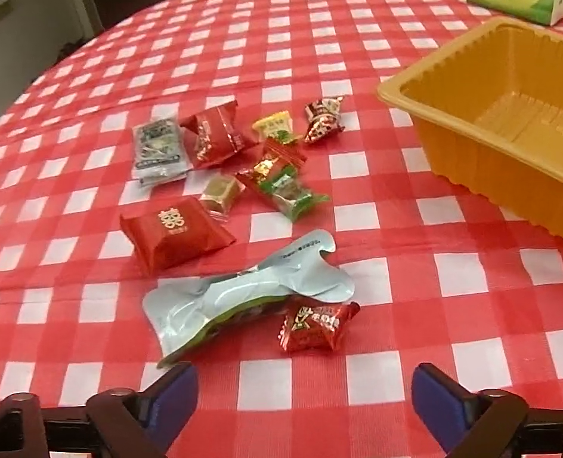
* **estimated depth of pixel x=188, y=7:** 27.7 in
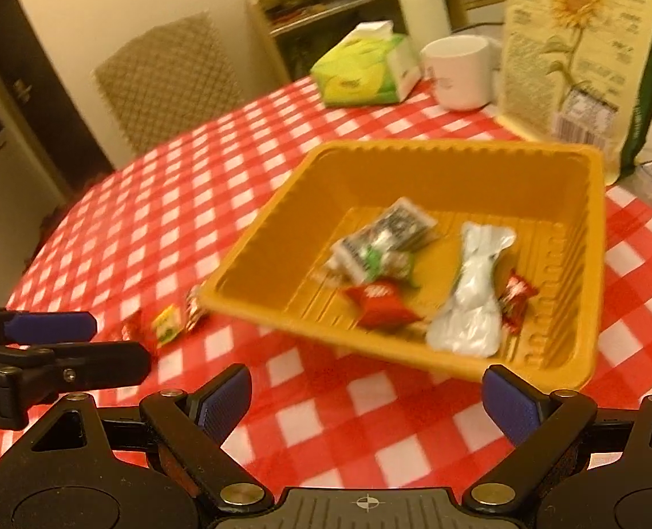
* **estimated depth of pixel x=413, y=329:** 12.4 in
